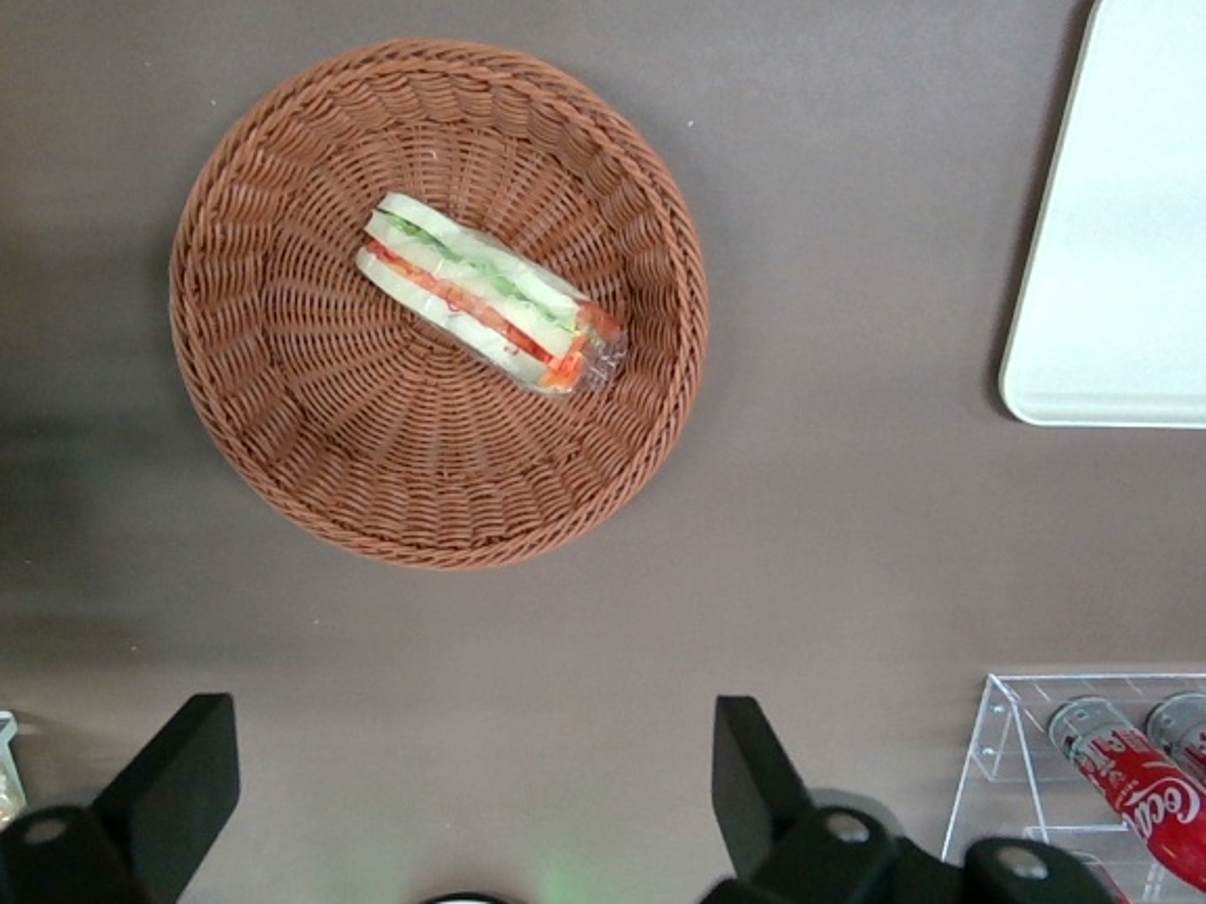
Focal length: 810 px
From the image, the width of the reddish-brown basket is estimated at 0.29 metres.
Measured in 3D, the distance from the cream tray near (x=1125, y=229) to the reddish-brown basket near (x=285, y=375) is 0.51 metres.
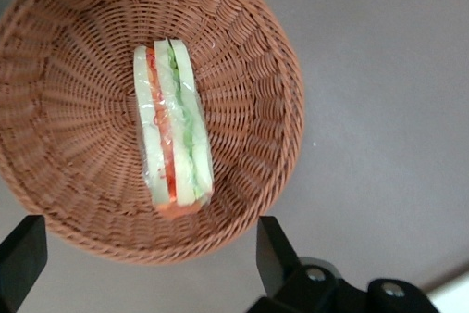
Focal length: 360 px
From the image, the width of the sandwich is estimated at 0.05 metres.
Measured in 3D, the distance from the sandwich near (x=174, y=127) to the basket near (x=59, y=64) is 0.15 metres.
